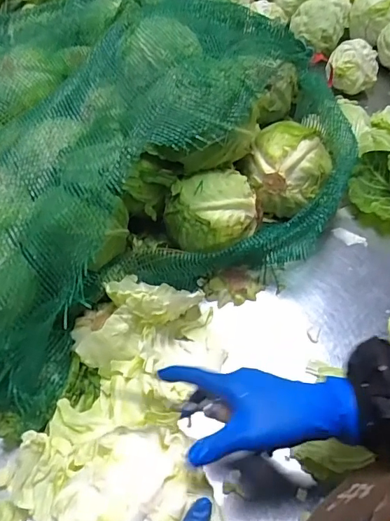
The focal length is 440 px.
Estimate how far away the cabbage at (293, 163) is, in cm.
63.6
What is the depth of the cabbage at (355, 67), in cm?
90.7
